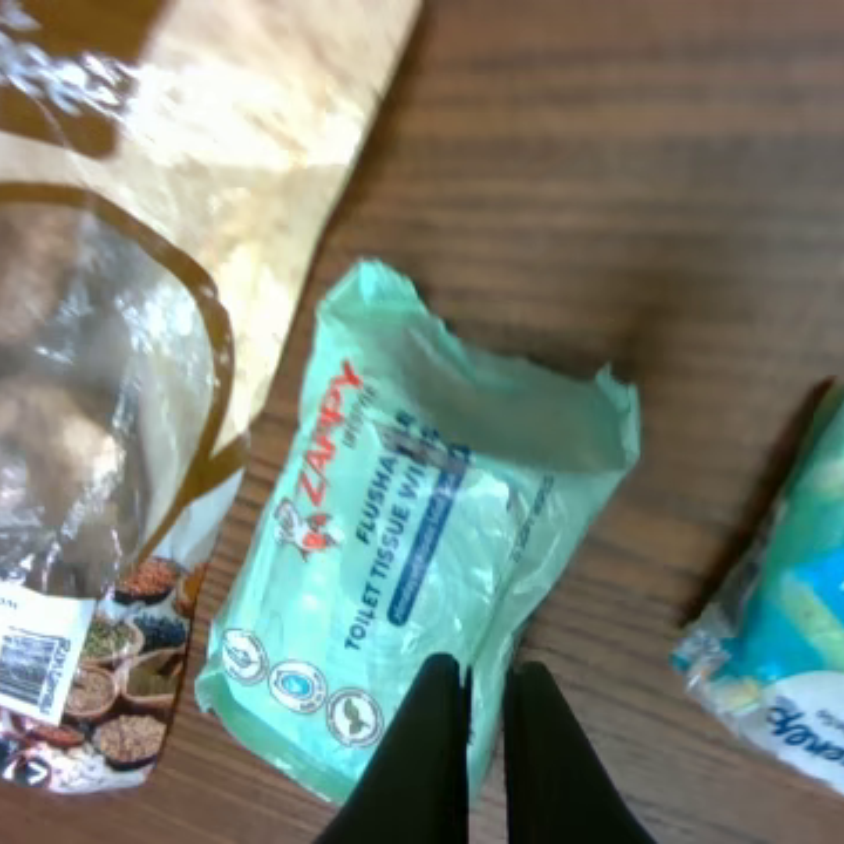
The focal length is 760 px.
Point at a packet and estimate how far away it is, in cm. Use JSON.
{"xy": [463, 453], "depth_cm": 14.8}
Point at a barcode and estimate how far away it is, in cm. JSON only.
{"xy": [31, 655], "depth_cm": 18.4}
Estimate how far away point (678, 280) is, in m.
0.170
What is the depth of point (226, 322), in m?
0.184
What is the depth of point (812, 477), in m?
0.142
